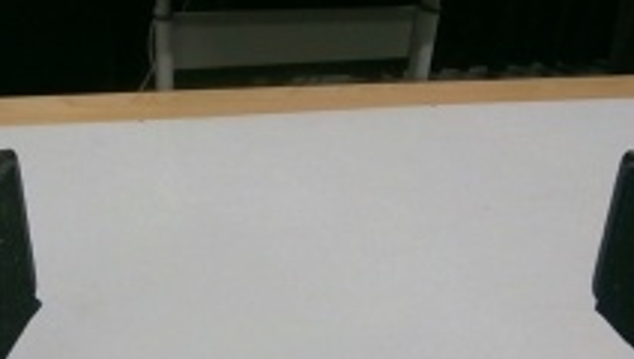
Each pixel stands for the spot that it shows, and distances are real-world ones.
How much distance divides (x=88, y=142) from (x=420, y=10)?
1713 mm

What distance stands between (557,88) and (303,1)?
1.725 meters

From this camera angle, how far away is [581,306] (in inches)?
11.15

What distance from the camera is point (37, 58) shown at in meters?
1.888

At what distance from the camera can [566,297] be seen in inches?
11.35

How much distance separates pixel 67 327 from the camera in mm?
240

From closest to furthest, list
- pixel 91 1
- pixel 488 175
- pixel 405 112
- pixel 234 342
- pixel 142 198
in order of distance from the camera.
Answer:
pixel 234 342 < pixel 142 198 < pixel 488 175 < pixel 405 112 < pixel 91 1

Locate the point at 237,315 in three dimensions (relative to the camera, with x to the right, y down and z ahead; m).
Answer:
(-0.032, 0.055, 0.256)

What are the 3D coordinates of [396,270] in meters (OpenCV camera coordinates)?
(0.035, 0.041, 0.295)

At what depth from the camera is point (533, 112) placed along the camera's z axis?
1.623 ft

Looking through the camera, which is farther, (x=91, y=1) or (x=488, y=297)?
(x=91, y=1)

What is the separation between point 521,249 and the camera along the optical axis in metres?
0.320

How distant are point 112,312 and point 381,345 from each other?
106mm

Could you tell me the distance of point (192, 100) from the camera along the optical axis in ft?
1.628

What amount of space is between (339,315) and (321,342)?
0.061 ft

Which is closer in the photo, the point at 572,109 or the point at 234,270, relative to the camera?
the point at 234,270

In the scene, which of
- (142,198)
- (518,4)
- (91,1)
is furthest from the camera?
(518,4)

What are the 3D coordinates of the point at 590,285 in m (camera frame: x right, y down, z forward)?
(0.121, 0.048, 0.297)

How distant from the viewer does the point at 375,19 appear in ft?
6.741

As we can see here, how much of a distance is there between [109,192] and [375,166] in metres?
0.154

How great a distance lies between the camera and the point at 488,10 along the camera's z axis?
243.8 centimetres

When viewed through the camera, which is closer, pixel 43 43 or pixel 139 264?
pixel 139 264

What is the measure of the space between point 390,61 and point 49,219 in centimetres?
197.5
